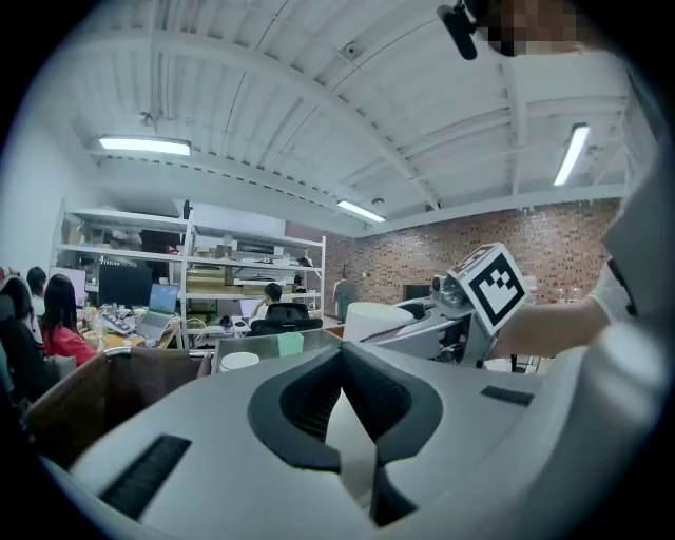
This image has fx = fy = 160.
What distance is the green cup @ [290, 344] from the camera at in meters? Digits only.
0.39
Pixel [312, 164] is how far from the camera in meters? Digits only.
2.06
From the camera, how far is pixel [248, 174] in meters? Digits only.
1.99
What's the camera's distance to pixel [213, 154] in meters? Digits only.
1.59
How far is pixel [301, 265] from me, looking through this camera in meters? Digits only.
2.69
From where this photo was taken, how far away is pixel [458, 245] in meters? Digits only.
2.55
